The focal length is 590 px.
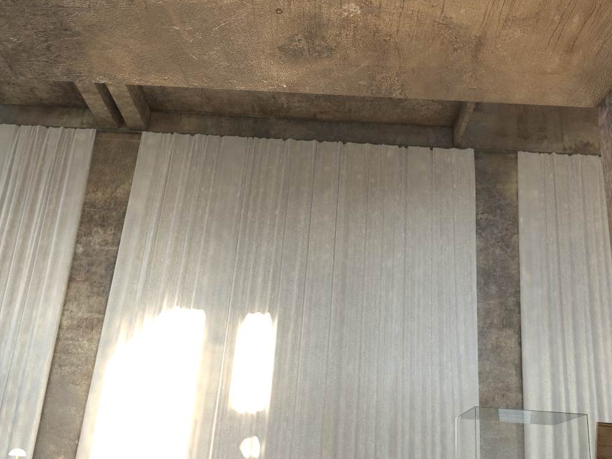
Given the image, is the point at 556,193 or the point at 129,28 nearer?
the point at 129,28

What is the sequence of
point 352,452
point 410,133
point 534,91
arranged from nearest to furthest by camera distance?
point 534,91
point 352,452
point 410,133

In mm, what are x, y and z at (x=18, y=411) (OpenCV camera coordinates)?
(-5686, 3577, 11302)

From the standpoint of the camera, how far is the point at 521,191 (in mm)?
13175

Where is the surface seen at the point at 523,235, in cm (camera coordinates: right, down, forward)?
(470, 14, 1272)

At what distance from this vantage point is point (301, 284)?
1239 centimetres

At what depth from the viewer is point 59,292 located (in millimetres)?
12406

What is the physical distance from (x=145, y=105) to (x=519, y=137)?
8.73m

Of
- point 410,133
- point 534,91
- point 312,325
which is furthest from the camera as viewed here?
point 410,133

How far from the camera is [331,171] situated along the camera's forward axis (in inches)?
533

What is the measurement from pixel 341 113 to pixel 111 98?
525cm

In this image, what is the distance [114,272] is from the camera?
12583 mm

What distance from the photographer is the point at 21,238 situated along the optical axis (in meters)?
12.9

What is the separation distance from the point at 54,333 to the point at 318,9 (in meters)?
10.3

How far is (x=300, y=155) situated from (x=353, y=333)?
4364 millimetres

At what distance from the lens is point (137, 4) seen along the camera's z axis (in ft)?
13.3

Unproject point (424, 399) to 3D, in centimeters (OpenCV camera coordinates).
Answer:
(233, 334, 1121)

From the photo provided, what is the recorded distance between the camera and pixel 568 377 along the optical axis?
37.2 feet

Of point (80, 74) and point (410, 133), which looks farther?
point (410, 133)

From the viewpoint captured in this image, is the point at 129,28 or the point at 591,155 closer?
the point at 129,28

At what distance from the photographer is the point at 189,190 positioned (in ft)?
44.0

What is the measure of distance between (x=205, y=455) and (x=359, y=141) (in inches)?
306

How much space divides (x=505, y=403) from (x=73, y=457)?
8585 millimetres
